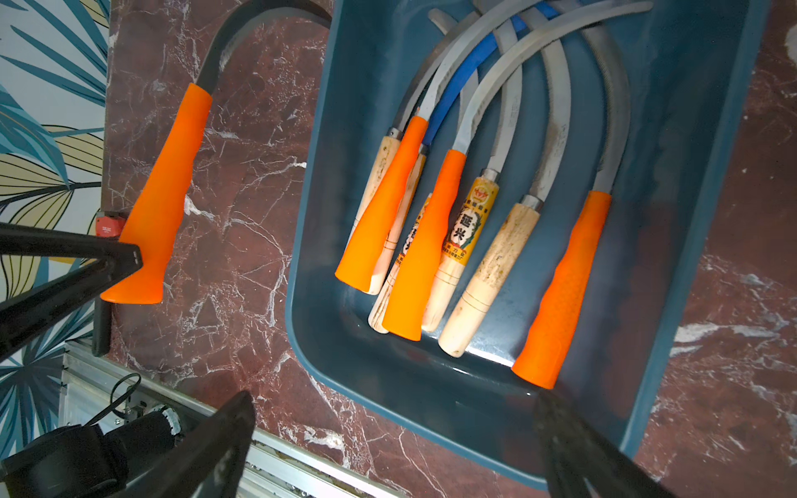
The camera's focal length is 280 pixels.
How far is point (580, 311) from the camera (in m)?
0.21
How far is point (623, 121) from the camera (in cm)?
20.7
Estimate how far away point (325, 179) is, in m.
0.24
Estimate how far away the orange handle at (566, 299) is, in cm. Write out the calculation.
Physical span: about 14.3 cm
Edge pixels: (530, 382), (611, 198)
Span in pixels = sqrt((611 - 530)^2 + (382 - 198)^2) = 201 px
Distance = focal length * physical span / span in pixels = 280 * 14.3 / 201 = 19.9 cm
